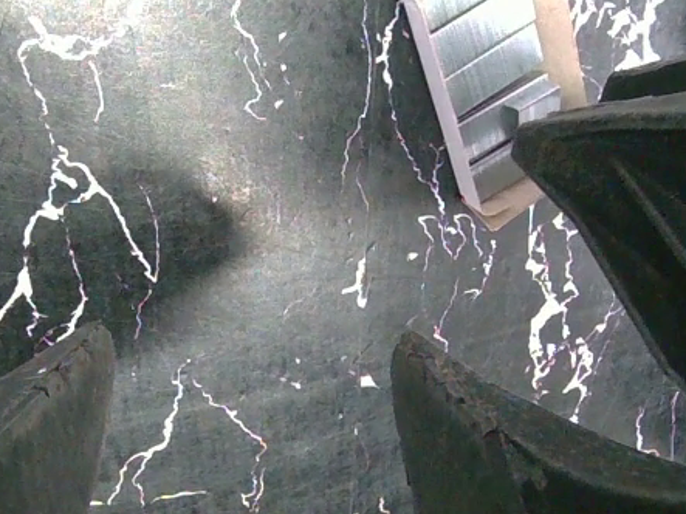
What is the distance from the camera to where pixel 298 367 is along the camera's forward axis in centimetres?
20.3

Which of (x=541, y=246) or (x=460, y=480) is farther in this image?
(x=541, y=246)

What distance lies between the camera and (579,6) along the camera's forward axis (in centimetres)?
21.2

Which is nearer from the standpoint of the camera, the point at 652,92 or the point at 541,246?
the point at 652,92

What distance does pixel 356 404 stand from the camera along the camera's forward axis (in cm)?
21.9

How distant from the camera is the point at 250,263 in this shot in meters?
0.18

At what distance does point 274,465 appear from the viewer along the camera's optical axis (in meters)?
0.21

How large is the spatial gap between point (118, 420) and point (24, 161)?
0.07 m

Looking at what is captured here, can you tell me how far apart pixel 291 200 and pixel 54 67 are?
0.07 m

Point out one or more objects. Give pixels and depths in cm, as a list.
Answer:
- staples (491, 71): 19.6 cm

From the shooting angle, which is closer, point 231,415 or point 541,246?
point 231,415

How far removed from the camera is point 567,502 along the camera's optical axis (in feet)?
0.22

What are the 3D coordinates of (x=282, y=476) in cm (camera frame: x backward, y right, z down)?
(-21.3, -2.0, 7.0)

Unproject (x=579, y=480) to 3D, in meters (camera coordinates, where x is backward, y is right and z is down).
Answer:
(-0.069, 0.023, 0.022)

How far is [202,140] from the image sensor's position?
6.55 inches

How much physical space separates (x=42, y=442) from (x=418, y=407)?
6.6 centimetres

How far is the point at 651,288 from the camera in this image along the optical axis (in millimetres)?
162

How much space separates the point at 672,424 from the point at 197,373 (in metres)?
0.23
